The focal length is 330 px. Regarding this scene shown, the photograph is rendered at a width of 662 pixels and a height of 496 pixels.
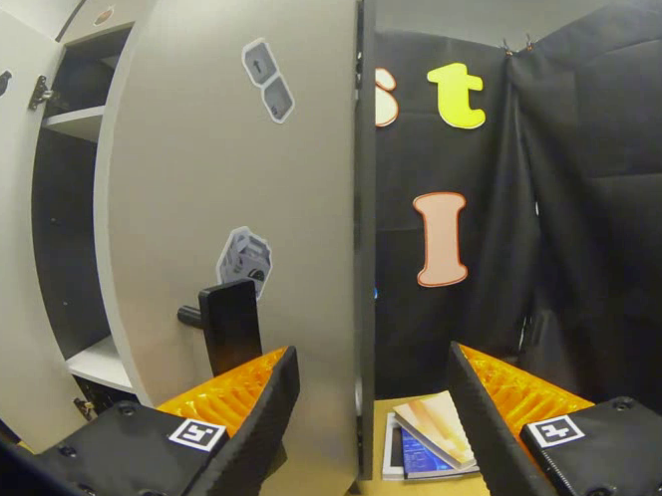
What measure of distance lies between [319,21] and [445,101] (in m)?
0.775

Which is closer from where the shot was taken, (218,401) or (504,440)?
(504,440)

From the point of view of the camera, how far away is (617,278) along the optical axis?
0.514 m

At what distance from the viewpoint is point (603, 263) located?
56.3 cm

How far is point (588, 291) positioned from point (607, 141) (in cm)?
43.9

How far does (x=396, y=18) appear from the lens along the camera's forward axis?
0.825 meters

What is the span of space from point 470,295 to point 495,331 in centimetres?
16.5

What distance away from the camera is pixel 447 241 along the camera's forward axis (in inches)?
33.51

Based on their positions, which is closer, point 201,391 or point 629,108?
point 201,391

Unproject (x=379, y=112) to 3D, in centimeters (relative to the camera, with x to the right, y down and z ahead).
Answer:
(12.8, -42.8, 80.0)

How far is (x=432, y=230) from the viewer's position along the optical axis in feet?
2.730

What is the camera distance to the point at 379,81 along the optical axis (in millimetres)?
807

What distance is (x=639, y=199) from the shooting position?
42.9 cm

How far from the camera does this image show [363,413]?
0.336 meters

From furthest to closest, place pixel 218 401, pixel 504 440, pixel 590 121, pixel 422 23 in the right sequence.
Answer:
1. pixel 422 23
2. pixel 590 121
3. pixel 218 401
4. pixel 504 440

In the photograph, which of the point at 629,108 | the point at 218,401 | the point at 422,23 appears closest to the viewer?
the point at 218,401

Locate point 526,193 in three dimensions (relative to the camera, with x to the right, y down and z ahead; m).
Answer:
(0.614, -0.184, 0.846)

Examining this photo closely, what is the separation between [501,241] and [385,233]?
0.402 metres

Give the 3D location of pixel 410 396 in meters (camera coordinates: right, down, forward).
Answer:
(0.232, 0.546, 0.887)

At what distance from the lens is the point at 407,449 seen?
0.515 meters

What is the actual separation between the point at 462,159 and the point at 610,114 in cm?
47.4

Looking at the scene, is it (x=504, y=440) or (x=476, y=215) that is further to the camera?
(x=476, y=215)

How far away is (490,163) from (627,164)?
1.538 ft
